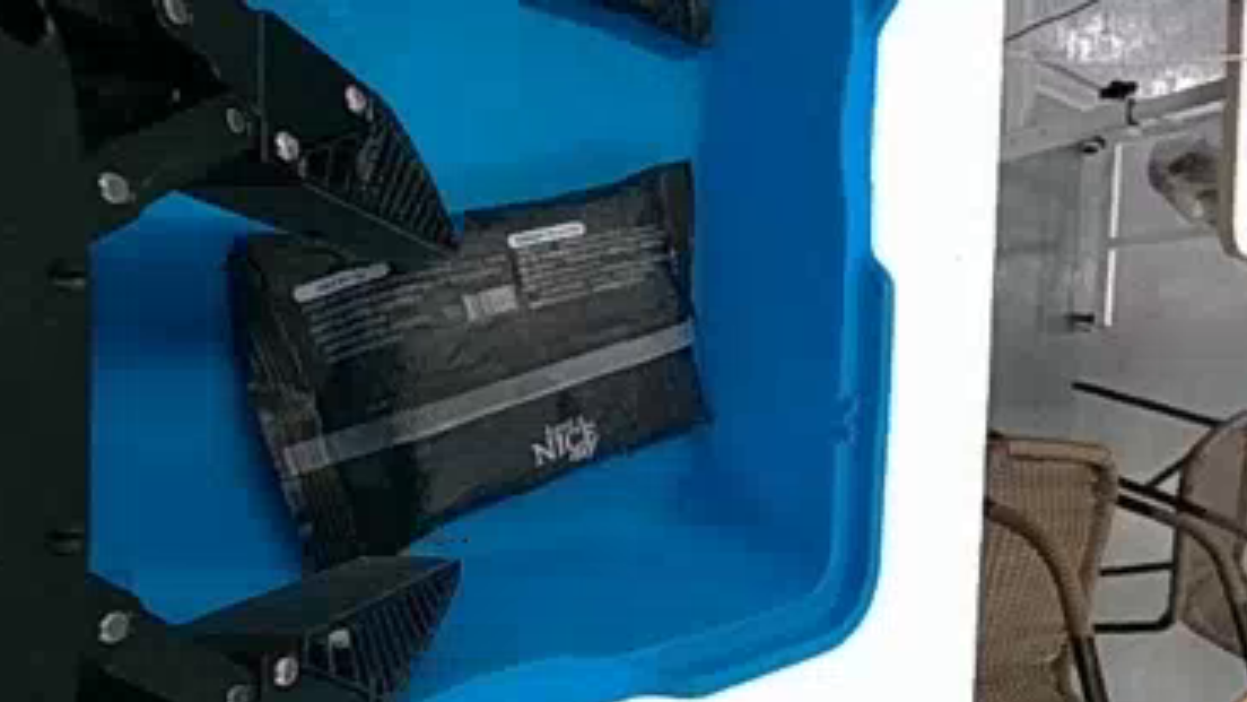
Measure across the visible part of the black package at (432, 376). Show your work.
Physical size ≈ 12.5 cm
Edges: (255, 407), (689, 333)
Size in pixels = √((689 − 255)² + (407 − 333)²) = 440 px
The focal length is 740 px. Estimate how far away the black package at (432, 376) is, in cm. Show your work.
Distance = focal length × physical size / size in pixels = 740 × 12.5 / 440 = 21.0 cm
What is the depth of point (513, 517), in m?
0.237
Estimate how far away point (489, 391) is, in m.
0.201
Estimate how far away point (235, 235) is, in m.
0.187
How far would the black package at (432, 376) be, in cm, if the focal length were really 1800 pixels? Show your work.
Distance = focal length × physical size / size in pixels = 1800 × 12.5 / 440 = 51.1 cm
